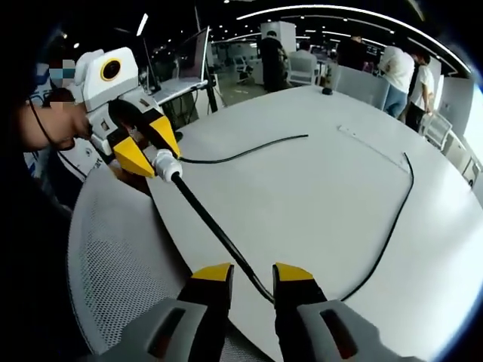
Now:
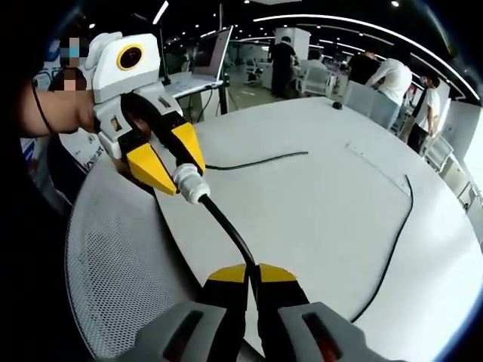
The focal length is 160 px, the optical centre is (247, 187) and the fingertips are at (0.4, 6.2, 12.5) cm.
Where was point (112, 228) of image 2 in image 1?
[111, 227]
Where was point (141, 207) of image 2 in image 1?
[138, 207]
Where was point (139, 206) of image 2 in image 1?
[136, 206]
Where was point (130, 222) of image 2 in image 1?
[128, 222]
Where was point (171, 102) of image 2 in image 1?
[150, 101]
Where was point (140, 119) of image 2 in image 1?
[125, 119]
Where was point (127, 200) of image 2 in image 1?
[124, 201]
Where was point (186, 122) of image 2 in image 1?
[162, 116]
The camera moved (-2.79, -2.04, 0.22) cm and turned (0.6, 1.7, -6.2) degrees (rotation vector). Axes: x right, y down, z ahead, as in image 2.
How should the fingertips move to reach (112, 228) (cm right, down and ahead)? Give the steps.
Same point in image 1: (111, 227)
Lens distortion: too large to triangulate
Estimated depth ~ 17.5 cm
Right of the camera ~ -20.7 cm
Down from the camera ~ 6.3 cm
From the fingertips = (right, down, depth) - fingertips = (-20.7, 6.3, 17.5) - (0.4, 6.2, 12.5) = (-21.1, 0.1, 5.0) cm
Between the fingers? no
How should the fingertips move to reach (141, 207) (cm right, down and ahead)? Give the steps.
Same point in image 1: (138, 207)
Lens distortion: too large to triangulate
Estimated depth ~ 27.3 cm
Right of the camera ~ -21.6 cm
Down from the camera ~ 4.0 cm
From the fingertips = (right, down, depth) - fingertips = (-21.6, 4.0, 27.3) - (0.4, 6.2, 12.5) = (-22.0, -2.2, 14.8) cm
Between the fingers? no
